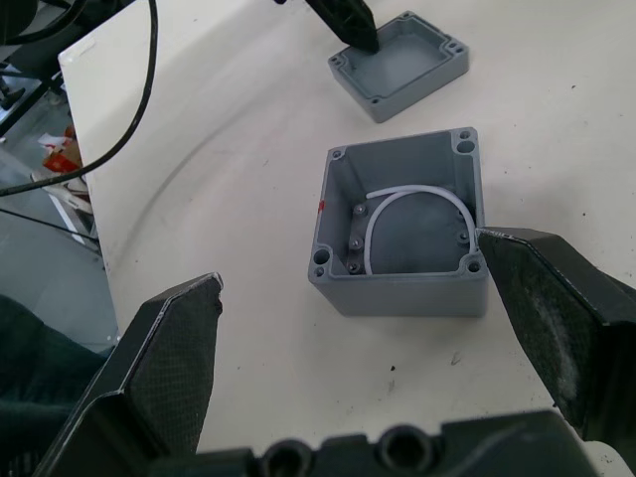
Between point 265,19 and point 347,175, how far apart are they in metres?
0.273

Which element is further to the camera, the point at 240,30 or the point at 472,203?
the point at 240,30

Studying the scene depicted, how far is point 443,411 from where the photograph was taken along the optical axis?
0.512 ft

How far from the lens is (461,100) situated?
25.2 cm

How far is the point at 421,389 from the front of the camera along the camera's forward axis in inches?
6.41

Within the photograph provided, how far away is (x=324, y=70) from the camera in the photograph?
31.3cm

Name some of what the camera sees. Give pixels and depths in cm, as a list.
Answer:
- box (402, 224): 20.1 cm

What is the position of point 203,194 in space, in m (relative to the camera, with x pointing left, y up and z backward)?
(0.081, 0.029, -0.269)

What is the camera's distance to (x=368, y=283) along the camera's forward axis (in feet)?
0.502

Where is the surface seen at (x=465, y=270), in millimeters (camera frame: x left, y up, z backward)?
(-51, -12, -135)

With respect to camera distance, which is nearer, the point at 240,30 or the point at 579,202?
the point at 579,202

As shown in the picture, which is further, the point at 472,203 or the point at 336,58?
the point at 336,58

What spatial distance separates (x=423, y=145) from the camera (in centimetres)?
18.3

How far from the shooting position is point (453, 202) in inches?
7.48

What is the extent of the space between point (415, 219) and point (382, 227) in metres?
0.018

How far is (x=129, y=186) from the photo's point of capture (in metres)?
0.296

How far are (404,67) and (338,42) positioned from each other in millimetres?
81

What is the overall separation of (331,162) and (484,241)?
105 millimetres
